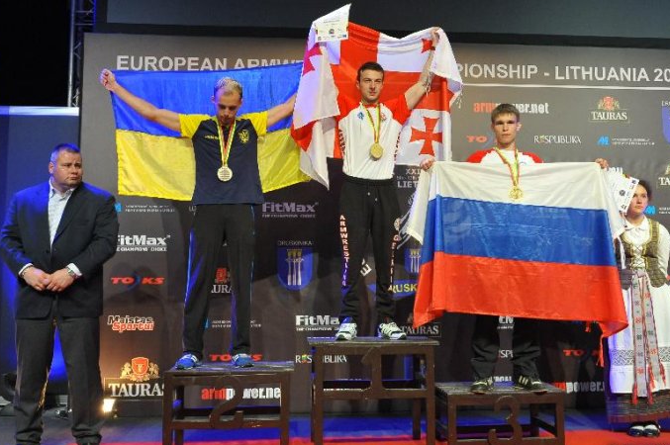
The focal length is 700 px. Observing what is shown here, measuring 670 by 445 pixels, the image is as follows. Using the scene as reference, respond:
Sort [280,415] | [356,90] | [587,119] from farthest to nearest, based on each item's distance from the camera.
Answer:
1. [587,119]
2. [356,90]
3. [280,415]

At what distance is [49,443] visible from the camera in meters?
4.07

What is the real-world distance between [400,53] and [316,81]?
0.75 m

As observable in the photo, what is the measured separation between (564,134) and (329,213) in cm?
186

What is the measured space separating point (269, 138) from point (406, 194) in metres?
1.09

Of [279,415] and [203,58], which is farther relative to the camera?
[203,58]

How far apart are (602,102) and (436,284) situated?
7.75 feet

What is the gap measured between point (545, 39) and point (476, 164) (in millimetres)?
2090

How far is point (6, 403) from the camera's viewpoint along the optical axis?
5.14m

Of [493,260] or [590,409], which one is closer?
[493,260]

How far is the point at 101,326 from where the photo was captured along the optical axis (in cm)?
493

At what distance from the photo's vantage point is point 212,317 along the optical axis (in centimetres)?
496

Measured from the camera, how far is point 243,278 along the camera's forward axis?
157 inches

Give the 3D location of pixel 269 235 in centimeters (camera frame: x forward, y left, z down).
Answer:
(501, 46, 9)

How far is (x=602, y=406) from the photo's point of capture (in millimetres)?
5003

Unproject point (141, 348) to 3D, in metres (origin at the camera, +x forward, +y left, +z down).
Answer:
(4.90, 1.33, 0.86)

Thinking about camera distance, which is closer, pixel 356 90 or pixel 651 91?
pixel 356 90

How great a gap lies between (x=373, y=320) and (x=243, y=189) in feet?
5.16

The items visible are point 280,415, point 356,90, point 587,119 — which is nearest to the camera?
point 280,415

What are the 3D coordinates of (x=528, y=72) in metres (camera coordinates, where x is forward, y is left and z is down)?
(5.19, -1.46, -1.13)

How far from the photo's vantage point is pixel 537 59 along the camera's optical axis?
520 centimetres

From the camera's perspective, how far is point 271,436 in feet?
13.8

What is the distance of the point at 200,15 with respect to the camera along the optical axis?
213 inches
